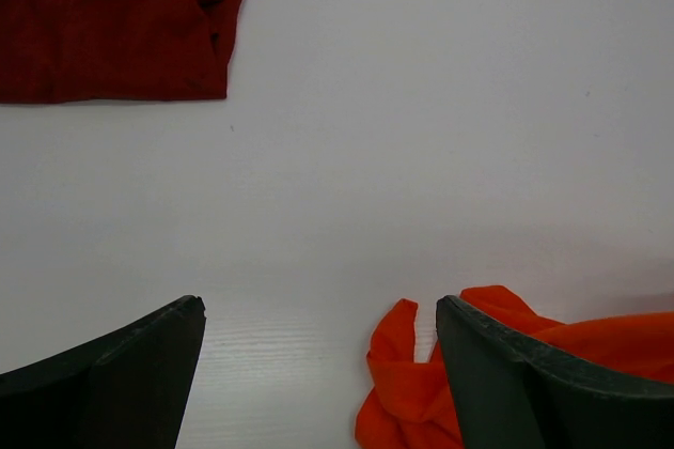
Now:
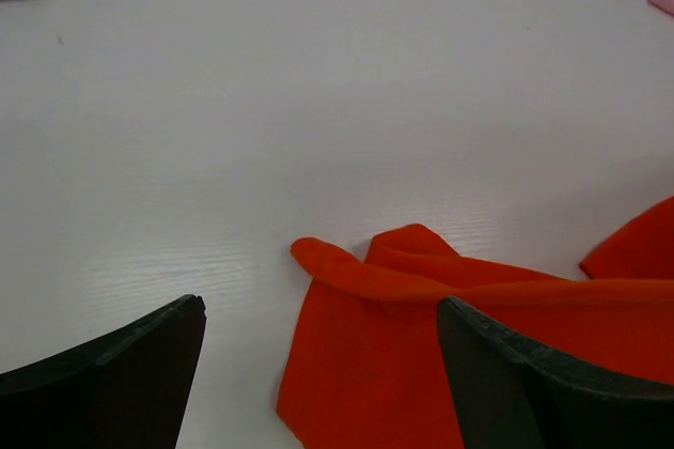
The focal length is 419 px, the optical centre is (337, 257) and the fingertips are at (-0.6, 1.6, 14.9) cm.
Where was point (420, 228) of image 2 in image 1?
[503, 289]
